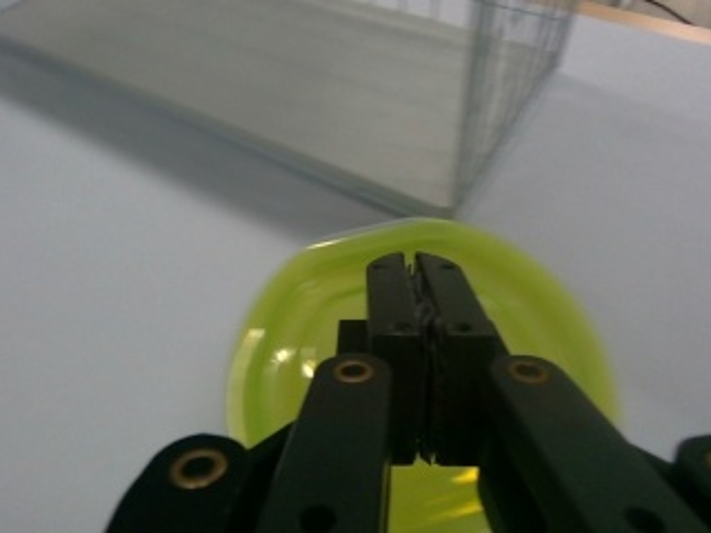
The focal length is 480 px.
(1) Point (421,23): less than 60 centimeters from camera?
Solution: Yes.
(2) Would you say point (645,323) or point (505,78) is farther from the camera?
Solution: Point (505,78).
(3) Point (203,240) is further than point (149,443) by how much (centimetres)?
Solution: 5.6 centimeters.
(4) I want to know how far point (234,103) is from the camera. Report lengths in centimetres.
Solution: 28.8 centimeters.
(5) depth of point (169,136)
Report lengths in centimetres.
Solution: 29.8 centimeters.
